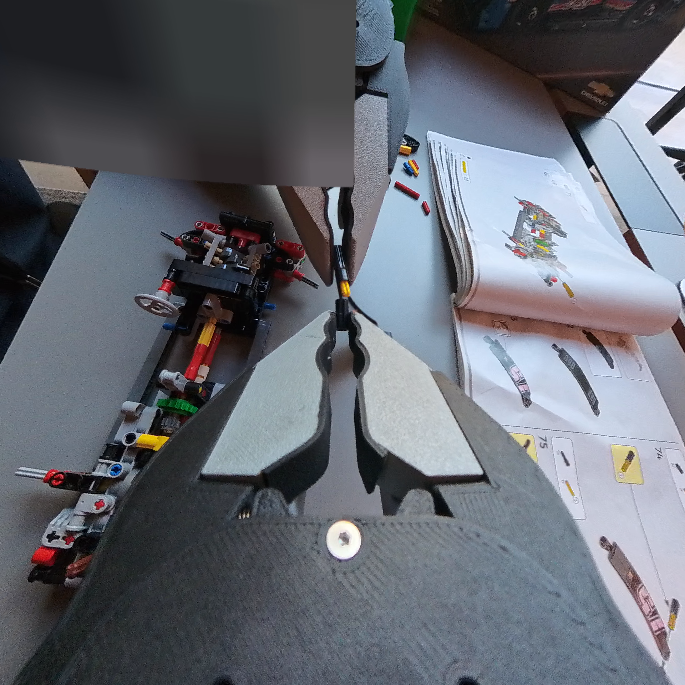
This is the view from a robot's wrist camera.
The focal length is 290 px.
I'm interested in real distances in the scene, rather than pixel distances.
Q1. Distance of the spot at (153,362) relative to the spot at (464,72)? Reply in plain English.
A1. The spot at (464,72) and the spot at (153,362) sit about 618 mm from each other.

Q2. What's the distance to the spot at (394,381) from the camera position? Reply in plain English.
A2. Measured from the camera, the spot at (394,381) is 91 mm away.

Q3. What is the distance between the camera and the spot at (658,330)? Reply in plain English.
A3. The camera sees the spot at (658,330) at a depth of 261 mm.

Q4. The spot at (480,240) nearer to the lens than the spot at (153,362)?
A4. No

